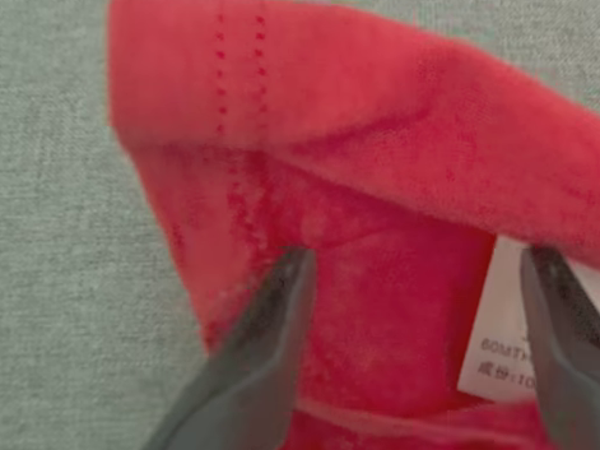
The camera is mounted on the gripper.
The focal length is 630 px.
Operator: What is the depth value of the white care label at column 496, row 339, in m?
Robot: 0.10 metres.
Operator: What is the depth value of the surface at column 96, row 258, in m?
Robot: 0.14 metres.
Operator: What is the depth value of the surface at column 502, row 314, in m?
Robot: 0.10 metres.
